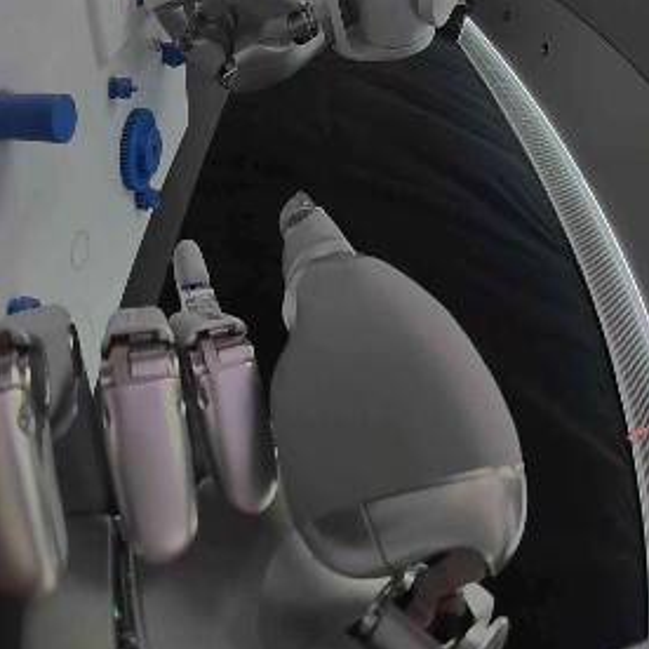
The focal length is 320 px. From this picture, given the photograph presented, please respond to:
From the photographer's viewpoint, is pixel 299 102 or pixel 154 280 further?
pixel 299 102

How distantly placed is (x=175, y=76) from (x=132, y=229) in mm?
157

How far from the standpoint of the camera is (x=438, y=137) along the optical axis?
1358 millimetres

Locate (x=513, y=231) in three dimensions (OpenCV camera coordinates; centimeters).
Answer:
(83.1, -30.0, 122.8)

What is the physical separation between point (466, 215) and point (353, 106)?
0.61 m

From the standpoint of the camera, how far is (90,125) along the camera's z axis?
0.509ft

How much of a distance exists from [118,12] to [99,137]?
0.242 ft

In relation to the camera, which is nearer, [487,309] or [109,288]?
[109,288]

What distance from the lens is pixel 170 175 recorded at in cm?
35.1

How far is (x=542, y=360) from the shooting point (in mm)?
983

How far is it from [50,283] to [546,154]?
7.449ft

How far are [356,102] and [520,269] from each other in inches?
35.63

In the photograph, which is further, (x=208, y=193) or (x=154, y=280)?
(x=208, y=193)

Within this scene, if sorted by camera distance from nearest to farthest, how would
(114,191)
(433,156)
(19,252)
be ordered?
(19,252) → (114,191) → (433,156)

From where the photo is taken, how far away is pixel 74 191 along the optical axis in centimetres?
15.1

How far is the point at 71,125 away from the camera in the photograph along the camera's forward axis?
87mm

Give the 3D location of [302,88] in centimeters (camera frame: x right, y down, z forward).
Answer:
(-8.2, -81.0, 120.0)

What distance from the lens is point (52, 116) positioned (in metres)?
0.08

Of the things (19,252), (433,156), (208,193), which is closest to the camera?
(19,252)

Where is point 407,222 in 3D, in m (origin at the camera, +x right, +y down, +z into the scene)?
(0.284, -0.270, 1.026)

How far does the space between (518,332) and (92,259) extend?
1164mm

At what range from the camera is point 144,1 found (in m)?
0.15

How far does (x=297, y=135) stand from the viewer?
41.34 inches
